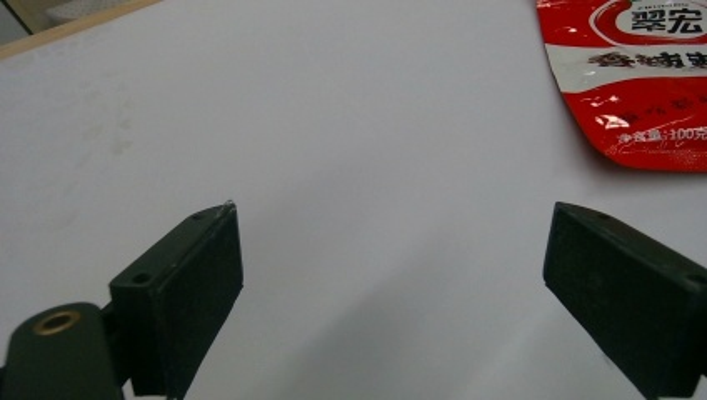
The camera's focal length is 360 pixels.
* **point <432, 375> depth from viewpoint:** 13.3 centimetres
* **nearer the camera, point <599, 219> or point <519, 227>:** point <599, 219>
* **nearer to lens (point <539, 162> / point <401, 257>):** point <401, 257>
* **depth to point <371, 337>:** 14.4 centimetres
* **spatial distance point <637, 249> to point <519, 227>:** 10.0 centimetres
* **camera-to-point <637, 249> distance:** 7.0 centimetres
